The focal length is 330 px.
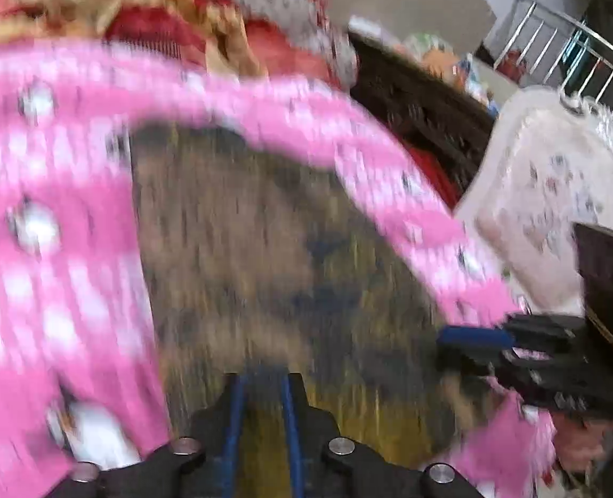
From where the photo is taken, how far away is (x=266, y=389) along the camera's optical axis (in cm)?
11.9

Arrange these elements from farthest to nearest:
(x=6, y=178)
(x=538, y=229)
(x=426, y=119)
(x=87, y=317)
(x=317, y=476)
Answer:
(x=426, y=119) → (x=538, y=229) → (x=6, y=178) → (x=87, y=317) → (x=317, y=476)

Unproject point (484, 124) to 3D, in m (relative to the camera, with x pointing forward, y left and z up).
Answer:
(0.934, -0.607, 0.436)

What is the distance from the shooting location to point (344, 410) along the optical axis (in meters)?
0.136

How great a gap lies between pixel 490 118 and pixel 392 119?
413 mm

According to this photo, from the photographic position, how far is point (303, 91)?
0.540 metres

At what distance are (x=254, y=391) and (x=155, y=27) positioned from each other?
76.2cm

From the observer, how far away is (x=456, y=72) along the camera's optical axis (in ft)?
4.135

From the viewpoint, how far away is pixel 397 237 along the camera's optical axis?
0.366 m

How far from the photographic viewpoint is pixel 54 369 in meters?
0.101

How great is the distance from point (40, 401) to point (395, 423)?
0.168 meters

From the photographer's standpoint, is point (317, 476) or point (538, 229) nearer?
point (317, 476)

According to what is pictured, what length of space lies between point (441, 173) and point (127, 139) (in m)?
0.775

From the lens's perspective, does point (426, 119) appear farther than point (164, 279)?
Yes

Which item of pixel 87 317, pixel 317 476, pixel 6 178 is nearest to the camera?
pixel 317 476

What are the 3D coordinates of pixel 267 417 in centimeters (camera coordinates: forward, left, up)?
(11.3, 1.4, -6.4)

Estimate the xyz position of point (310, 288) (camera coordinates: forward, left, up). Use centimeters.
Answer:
(18.0, -0.2, -2.2)

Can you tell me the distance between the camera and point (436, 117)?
1076 mm

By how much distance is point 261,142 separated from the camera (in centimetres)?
30.6

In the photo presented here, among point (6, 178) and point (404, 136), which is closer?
point (6, 178)

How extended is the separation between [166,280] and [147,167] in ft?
0.285

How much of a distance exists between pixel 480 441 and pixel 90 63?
0.501 meters

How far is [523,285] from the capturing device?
0.616 meters
